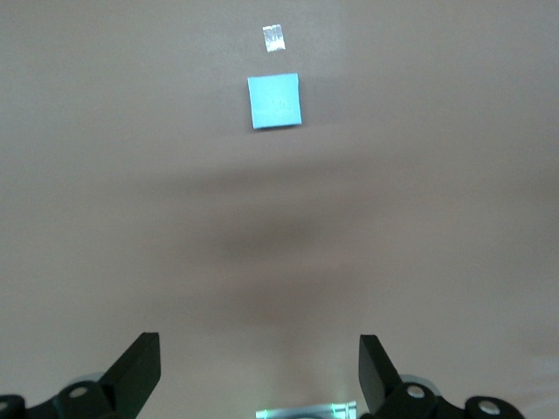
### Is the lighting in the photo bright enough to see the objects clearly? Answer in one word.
Yes

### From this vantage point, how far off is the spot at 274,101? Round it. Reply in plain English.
The z-distance from the camera to the spot at 274,101 is 46 cm.

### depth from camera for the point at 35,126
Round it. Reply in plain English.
The point at 35,126 is at a depth of 46 cm.

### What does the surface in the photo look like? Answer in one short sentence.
It is a plain, smooth, greyish-beige surface with soft shadows on it.

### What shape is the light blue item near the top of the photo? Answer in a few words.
Roughly square

